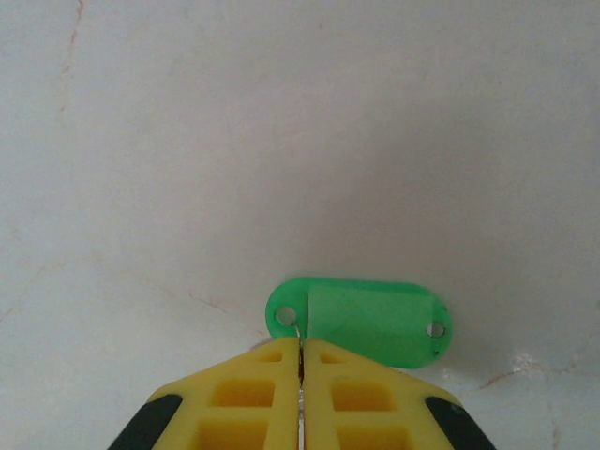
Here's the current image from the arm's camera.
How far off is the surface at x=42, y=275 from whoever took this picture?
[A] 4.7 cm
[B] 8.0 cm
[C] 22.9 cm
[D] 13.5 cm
[D] 13.5 cm
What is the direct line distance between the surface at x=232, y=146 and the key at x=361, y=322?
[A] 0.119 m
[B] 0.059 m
[B] 0.059 m
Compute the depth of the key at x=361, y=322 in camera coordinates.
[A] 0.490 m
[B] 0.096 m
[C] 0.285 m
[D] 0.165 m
[B] 0.096 m
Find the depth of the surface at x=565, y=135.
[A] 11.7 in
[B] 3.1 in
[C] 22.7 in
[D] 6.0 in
[B] 3.1 in
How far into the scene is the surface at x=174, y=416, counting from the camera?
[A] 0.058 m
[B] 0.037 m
[A] 0.058 m
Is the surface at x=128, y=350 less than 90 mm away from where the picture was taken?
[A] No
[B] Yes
[A] No
